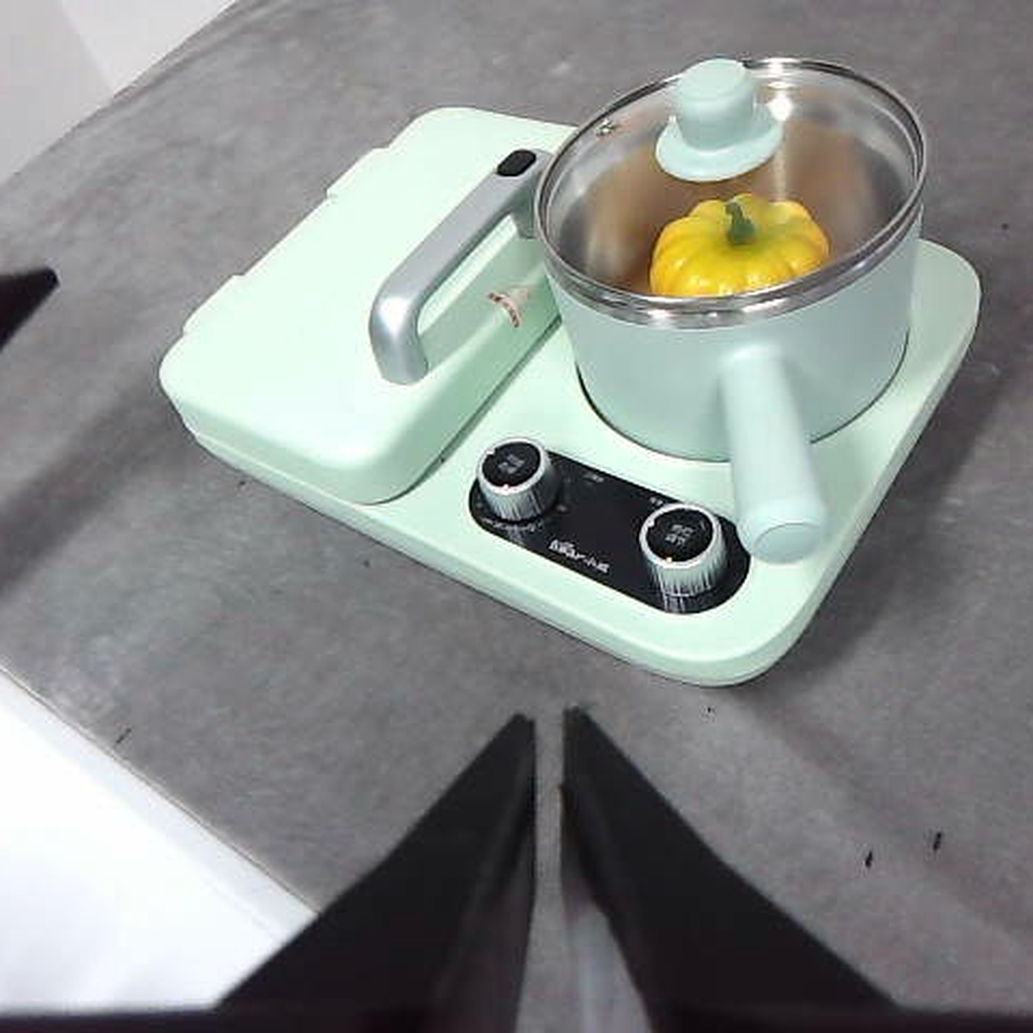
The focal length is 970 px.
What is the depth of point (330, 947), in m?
0.073
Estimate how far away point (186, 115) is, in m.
0.858
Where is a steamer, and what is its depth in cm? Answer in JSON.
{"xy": [743, 356], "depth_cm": 36.8}
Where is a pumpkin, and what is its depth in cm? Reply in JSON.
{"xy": [741, 246], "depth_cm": 42.8}
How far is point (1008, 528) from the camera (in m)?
0.433
